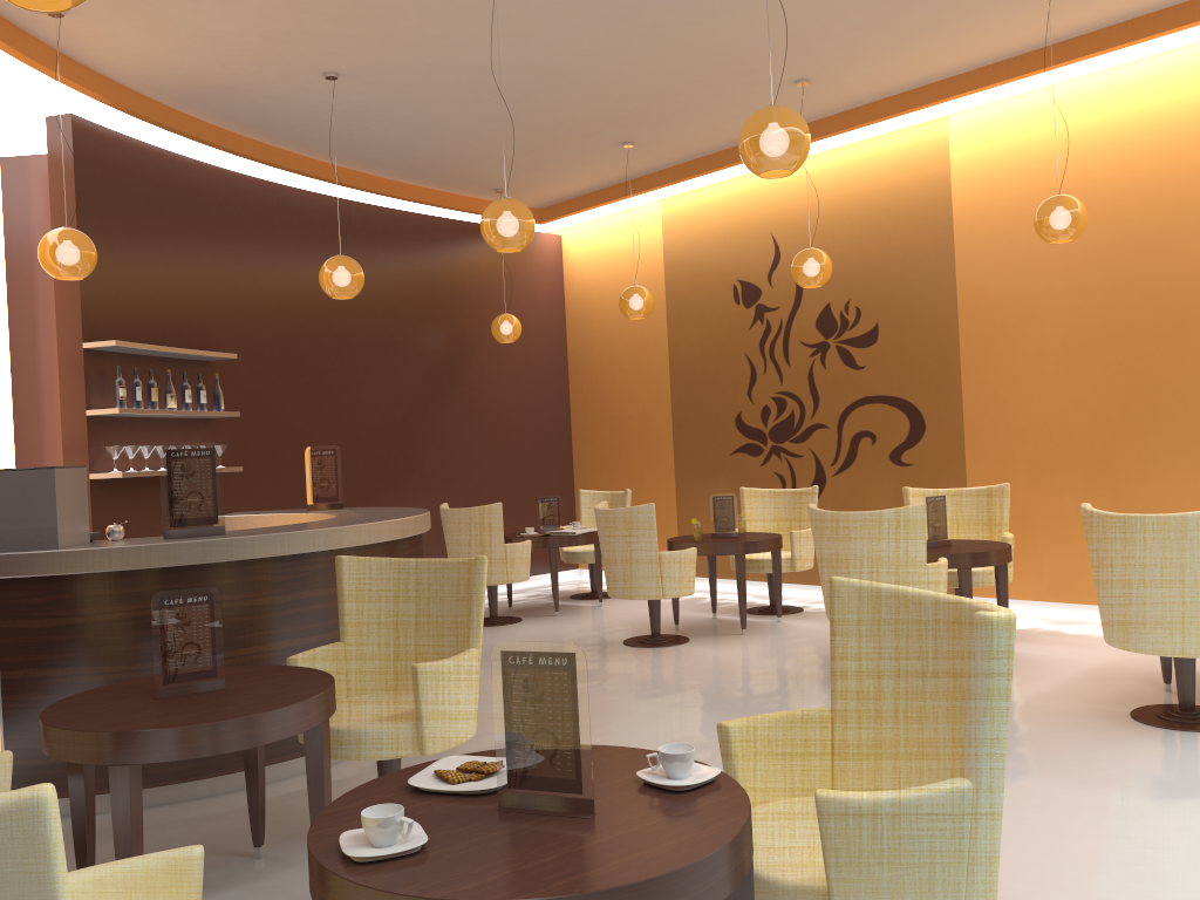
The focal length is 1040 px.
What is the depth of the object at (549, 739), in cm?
205.8
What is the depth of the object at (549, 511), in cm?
933.9
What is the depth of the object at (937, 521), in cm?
655.1
